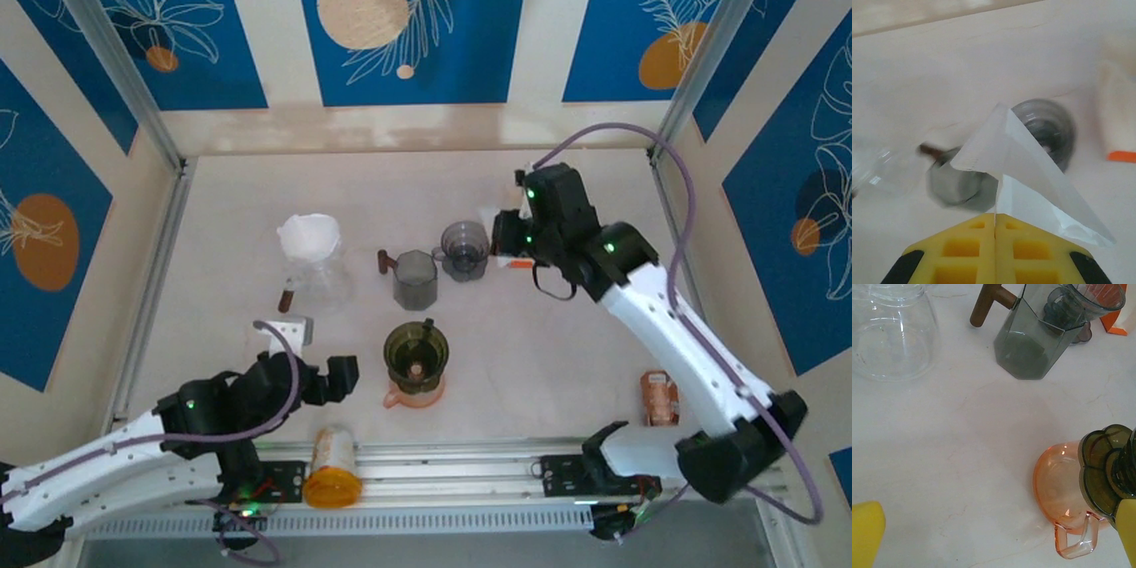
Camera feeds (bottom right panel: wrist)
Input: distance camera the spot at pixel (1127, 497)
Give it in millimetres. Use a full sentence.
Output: The spot at pixel (1127, 497) has a depth from the camera of 169 millimetres.
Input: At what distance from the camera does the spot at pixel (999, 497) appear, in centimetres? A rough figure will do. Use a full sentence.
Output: From where the picture was taken, the spot at pixel (999, 497) is about 25 centimetres away.
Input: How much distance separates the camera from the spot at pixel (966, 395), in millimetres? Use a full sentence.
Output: From the lens, the spot at pixel (966, 395) is about 292 millimetres away.
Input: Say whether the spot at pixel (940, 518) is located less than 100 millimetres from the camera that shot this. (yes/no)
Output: No
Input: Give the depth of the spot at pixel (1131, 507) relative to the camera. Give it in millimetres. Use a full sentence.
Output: In camera coordinates, the spot at pixel (1131, 507) has a depth of 84 millimetres.
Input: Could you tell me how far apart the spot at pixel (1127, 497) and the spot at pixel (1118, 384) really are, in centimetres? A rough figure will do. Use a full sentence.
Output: A string stretched from the spot at pixel (1127, 497) to the spot at pixel (1118, 384) would measure 27 centimetres.
